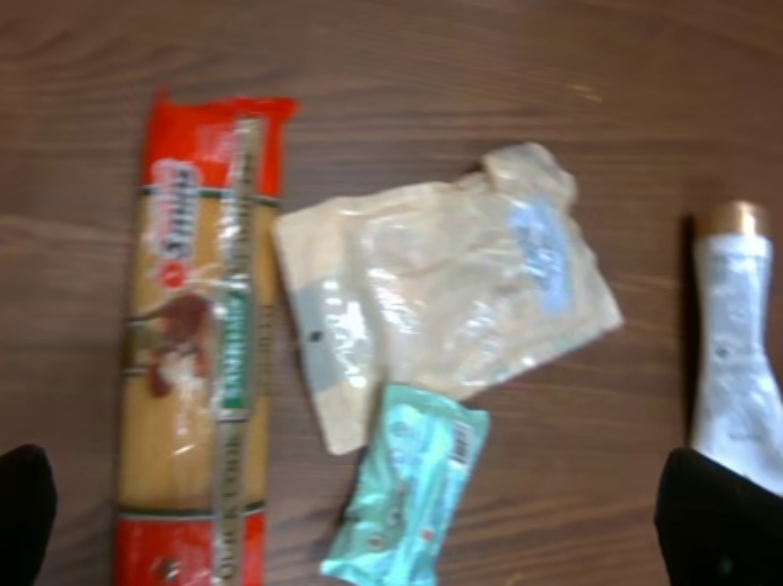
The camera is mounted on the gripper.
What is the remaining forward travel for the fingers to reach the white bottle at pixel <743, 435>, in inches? 9.7 inches
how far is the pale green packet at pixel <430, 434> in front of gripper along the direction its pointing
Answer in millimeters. 207 millimeters
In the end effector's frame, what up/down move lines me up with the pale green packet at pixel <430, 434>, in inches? down by 6.8 inches
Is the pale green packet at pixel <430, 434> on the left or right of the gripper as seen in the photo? right
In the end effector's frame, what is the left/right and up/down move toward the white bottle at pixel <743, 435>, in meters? right by 0.282 meters and down by 0.210 meters
